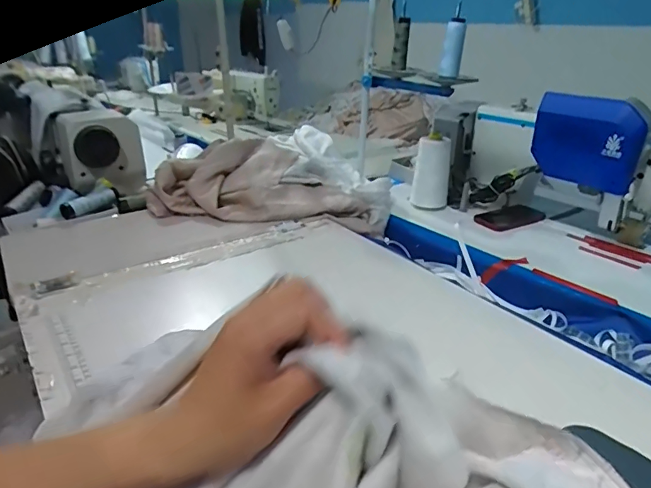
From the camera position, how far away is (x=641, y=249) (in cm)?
94.7

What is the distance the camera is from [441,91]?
3.147 ft

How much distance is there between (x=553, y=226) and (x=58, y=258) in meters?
1.021

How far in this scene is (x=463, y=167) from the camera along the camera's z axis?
1234mm

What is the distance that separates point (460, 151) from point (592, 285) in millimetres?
530

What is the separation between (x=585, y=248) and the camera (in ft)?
3.110

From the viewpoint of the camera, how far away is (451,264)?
96.2 cm

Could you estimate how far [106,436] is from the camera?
289mm

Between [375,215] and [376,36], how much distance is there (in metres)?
0.420

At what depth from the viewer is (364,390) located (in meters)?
0.246

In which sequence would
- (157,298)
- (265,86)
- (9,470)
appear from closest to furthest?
(9,470)
(157,298)
(265,86)

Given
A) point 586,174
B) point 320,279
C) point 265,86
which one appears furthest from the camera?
point 265,86

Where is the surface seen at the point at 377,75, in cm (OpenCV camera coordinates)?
(12.6, -40.6, 113.2)

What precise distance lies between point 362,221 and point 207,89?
518mm

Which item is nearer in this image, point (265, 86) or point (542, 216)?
point (542, 216)

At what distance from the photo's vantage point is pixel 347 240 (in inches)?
31.76

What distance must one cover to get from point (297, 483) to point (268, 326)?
0.087 metres

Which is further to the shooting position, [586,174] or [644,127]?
[586,174]

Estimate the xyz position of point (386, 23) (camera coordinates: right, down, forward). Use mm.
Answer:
(149, -541, 1148)

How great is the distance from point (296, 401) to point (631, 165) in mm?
851

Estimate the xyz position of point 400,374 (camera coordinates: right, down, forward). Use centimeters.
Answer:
(4.7, 8.1, 29.3)

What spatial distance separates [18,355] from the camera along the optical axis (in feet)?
3.975

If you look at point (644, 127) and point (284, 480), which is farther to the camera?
point (644, 127)
